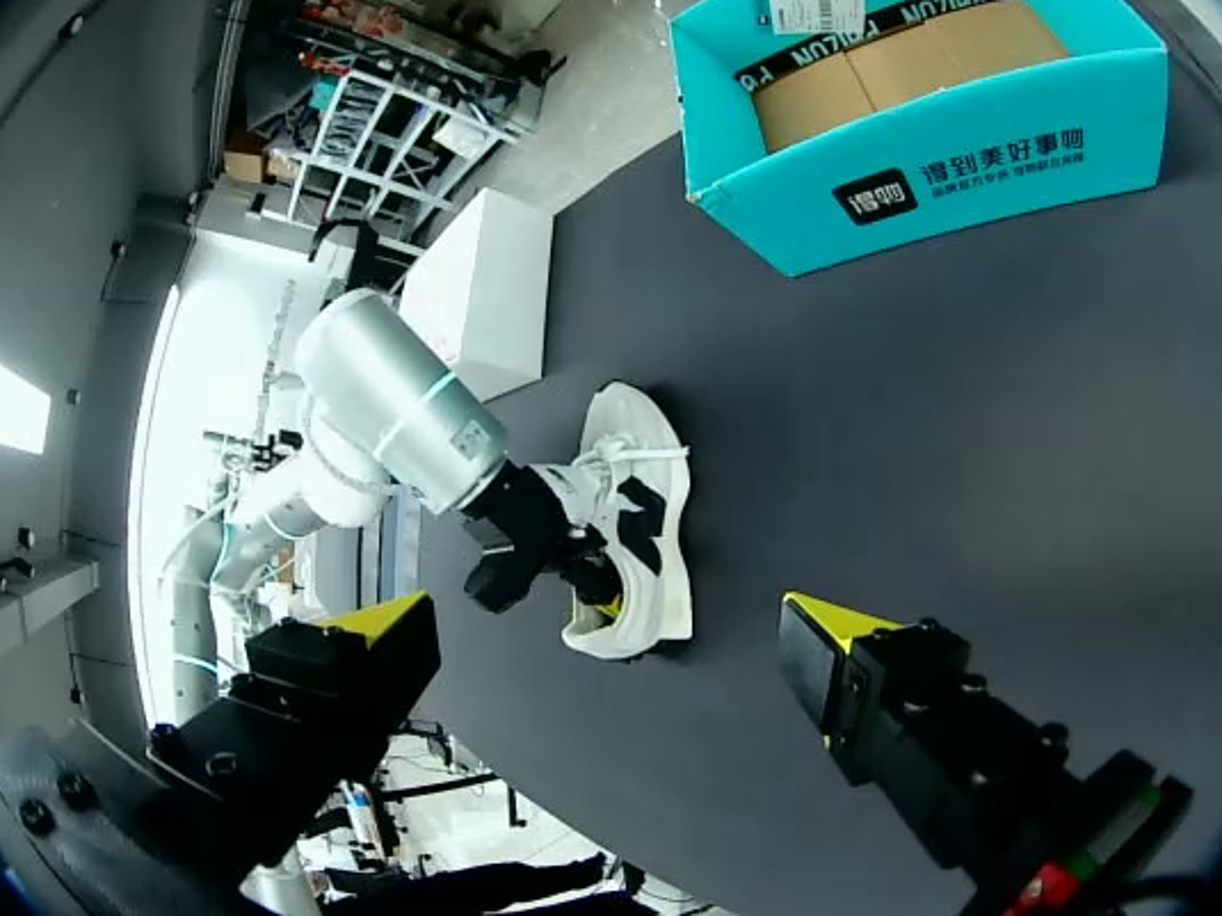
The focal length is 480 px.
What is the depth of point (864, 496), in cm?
34.7
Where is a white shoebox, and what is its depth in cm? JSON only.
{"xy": [476, 288], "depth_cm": 65.3}
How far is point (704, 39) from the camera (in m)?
0.401
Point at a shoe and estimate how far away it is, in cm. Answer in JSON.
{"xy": [633, 458], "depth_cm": 46.4}
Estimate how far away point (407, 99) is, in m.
3.294
